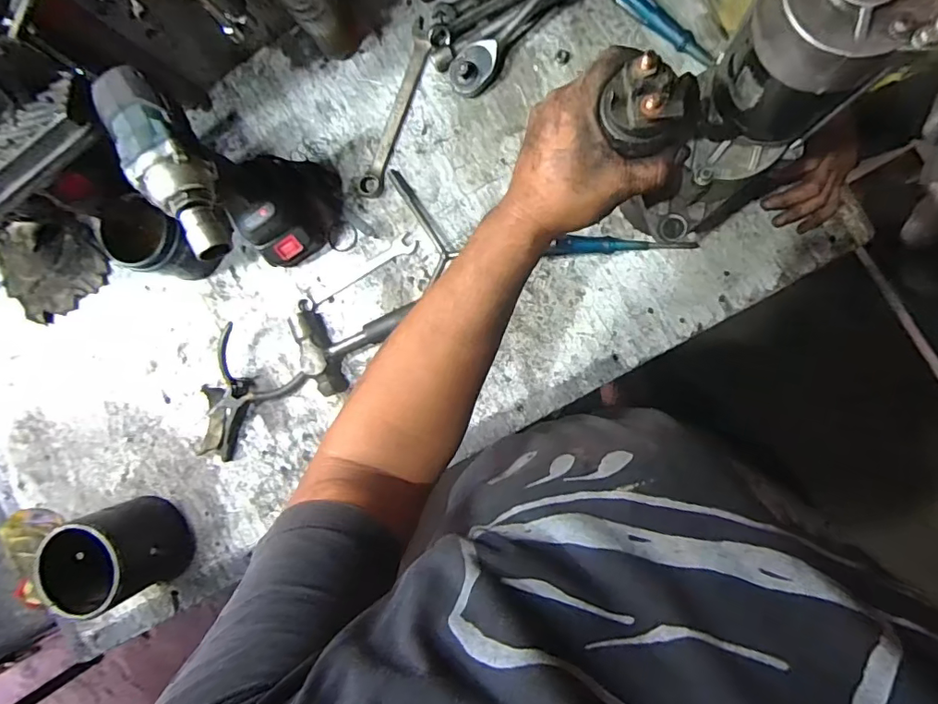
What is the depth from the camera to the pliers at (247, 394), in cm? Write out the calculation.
Opposite edges: (232, 323), (223, 461)
Actual size parallel to the image plane ≈ 17.6 cm
Size in pixels = √((232 - 223)² + (461 - 323)²) = 138 px
Focal length ≈ 520 px
Depth = focal length · actual size / size in pixels = 520 · 17.6 / 138 = 66.3 cm
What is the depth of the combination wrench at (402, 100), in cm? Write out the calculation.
Opposite edges: (427, 30), (365, 197)
Actual size parallel to the image plane ≈ 22.0 cm
Size in pixels = √((427 - 365)² + (197 - 30)²) = 178 px
Depth = focal length · actual size / size in pixels = 520 · 22.0 / 178 = 64.3 cm
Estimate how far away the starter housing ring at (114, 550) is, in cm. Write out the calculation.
Opposite edges: (38, 594), (188, 521)
Actual size parallel to the image plane ≈ 20.2 cm
Size in pixels = √((188 - 38)² + (594 - 521)²) = 167 px
Depth = focal length · actual size / size in pixels = 520 · 20.2 / 167 = 62.9 cm
